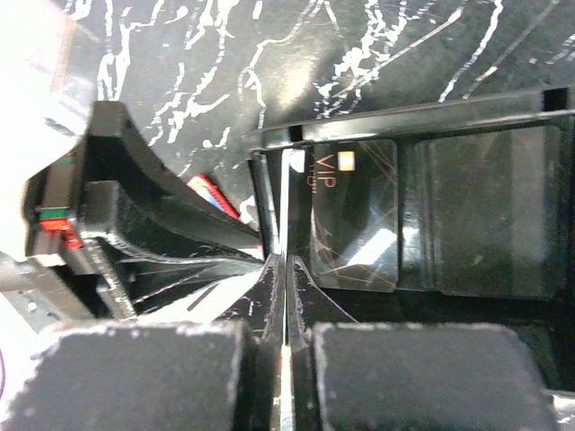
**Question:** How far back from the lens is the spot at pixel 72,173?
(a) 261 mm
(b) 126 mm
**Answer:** b

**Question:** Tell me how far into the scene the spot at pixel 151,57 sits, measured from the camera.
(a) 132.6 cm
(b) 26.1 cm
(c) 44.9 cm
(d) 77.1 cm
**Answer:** b

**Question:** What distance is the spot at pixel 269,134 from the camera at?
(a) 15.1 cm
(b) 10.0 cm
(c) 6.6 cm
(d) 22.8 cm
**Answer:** a

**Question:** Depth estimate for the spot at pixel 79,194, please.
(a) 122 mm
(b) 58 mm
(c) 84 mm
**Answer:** a

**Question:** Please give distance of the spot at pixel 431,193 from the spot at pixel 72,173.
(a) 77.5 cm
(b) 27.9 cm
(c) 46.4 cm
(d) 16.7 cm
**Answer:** d

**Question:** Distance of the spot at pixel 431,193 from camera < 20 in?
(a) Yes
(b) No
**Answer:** a

